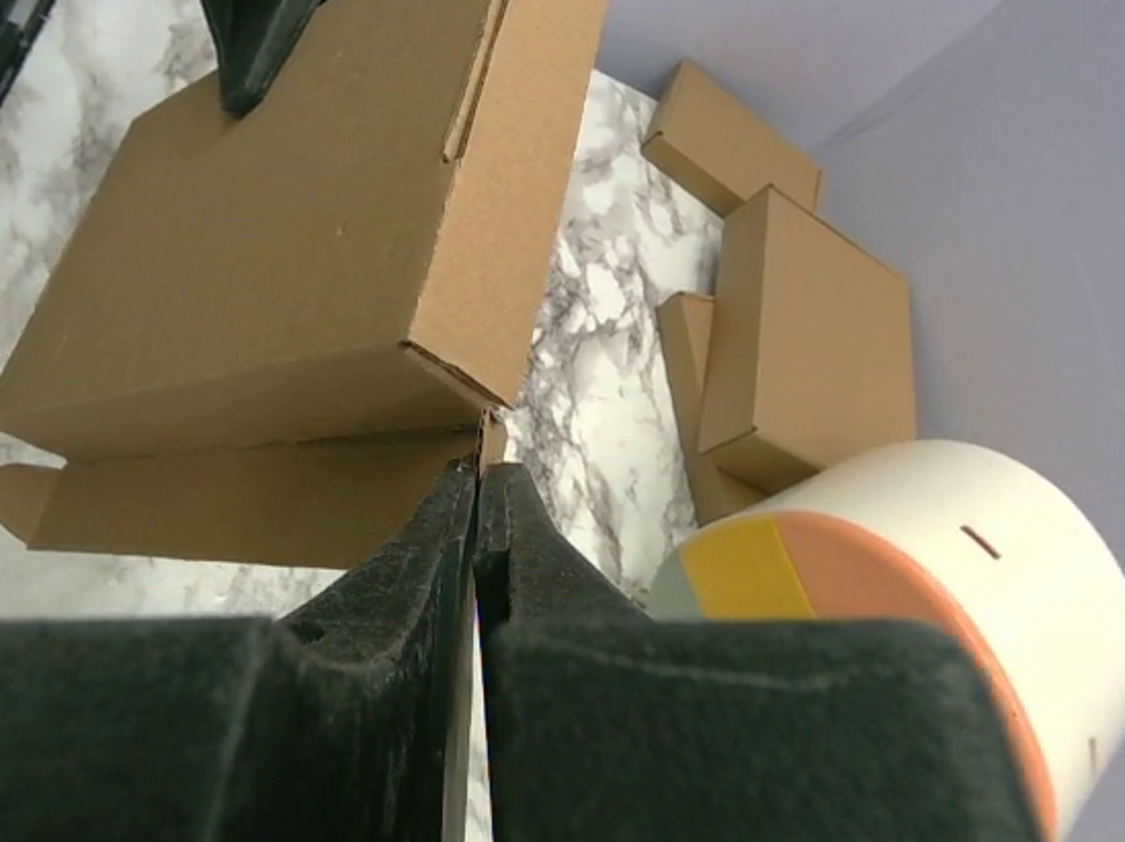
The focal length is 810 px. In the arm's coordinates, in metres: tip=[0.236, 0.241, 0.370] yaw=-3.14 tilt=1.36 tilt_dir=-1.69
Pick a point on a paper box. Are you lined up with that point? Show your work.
Paper box: pixel (318, 269)
Spot straight below the gripper: (166, 666)
Gap right in the picture ≈ -0.030 m, after correcting for the viewing angle (in raw pixels, the point is right of the landing spot)
Gap up in the picture ≈ 0.045 m
Picture right, in the arm's axes = (cos(yaw), sin(yaw)) = (cos(-3.14), sin(-3.14)) = (-1.000, -0.002)
Picture up, in the arm's axes = (-sin(yaw), cos(yaw)) = (0.002, -1.000)
Move = gap right × picture right + gap up × picture up = -0.030 × (-1.000, -0.002) + 0.045 × (0.002, -1.000) = (0.030, -0.045) m
Target = tip + move = (0.236, 0.241) + (0.030, -0.045) = (0.266, 0.196) m
Length of the move = √(0.030² + (-0.045)²) = 0.054 m
Lined up (within 0.02 m)? 0.054 ≥ 0.02, so no
